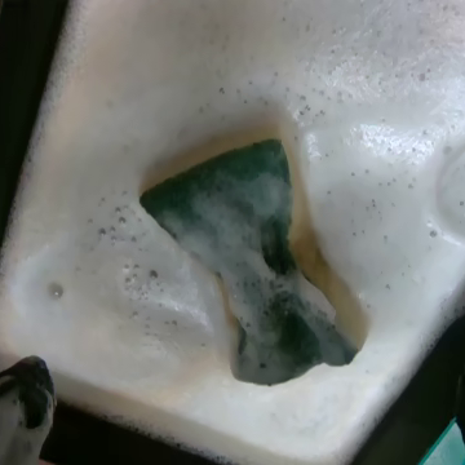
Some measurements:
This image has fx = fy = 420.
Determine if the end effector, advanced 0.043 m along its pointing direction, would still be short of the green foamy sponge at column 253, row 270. Yep
